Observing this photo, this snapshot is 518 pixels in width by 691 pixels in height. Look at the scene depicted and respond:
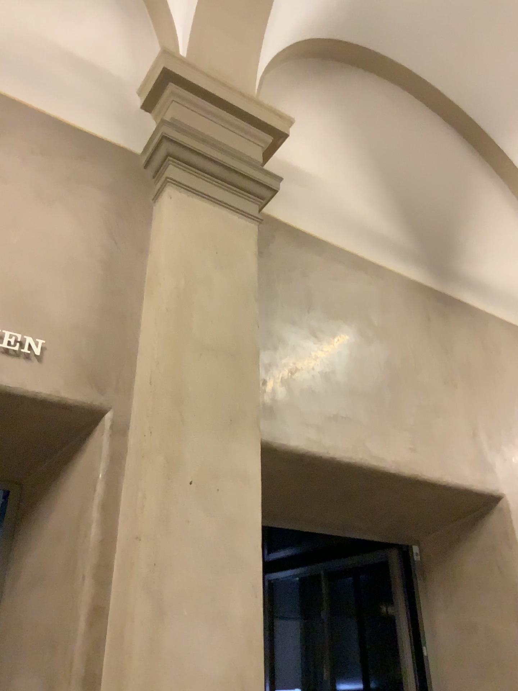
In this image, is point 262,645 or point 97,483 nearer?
point 262,645

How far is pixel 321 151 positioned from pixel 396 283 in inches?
44.6

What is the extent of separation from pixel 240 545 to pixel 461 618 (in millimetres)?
2001

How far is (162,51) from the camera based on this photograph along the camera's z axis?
11.1ft

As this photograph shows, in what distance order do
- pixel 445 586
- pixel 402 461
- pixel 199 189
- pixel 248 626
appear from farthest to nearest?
pixel 445 586
pixel 402 461
pixel 199 189
pixel 248 626

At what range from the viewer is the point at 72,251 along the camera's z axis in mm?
2594

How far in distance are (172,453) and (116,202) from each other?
1364mm

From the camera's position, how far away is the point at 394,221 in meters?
4.34

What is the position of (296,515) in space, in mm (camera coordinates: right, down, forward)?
(222, 1010, 3266)

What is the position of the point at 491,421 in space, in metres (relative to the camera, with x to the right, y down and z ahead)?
(1.55, 0.55, 3.81)

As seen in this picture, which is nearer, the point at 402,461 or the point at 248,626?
the point at 248,626

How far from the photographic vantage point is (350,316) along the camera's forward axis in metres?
3.53

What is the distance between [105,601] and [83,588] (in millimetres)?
107

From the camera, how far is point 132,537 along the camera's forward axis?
2.01 meters

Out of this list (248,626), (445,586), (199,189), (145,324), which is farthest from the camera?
(445,586)

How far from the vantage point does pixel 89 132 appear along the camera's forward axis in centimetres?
298

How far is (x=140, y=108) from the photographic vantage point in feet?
10.8

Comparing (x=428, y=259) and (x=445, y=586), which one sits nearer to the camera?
(x=445, y=586)

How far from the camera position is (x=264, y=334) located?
3.05 metres

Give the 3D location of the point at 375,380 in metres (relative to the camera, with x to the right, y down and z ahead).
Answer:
(0.69, 0.25, 3.39)

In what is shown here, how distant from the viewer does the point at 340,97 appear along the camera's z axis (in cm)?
478

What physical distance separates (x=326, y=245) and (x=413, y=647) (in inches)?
101

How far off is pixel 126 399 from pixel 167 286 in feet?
1.94
